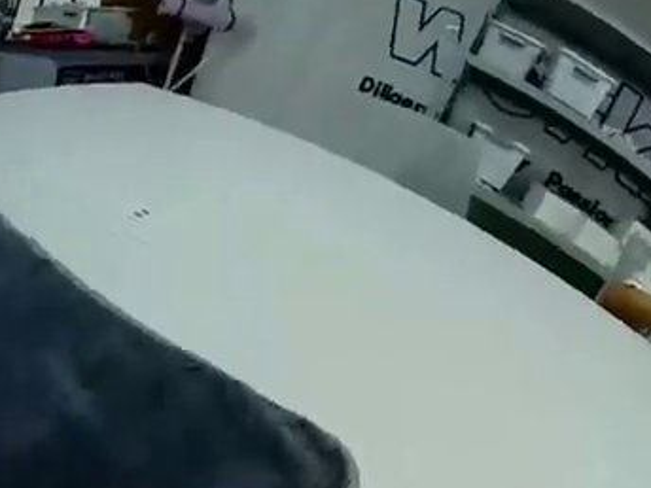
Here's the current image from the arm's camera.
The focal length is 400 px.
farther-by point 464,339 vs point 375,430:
5.2 inches
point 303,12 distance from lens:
90.1 inches
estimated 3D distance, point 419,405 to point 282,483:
4.9 inches
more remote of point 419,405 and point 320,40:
point 320,40
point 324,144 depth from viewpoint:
98.3 inches
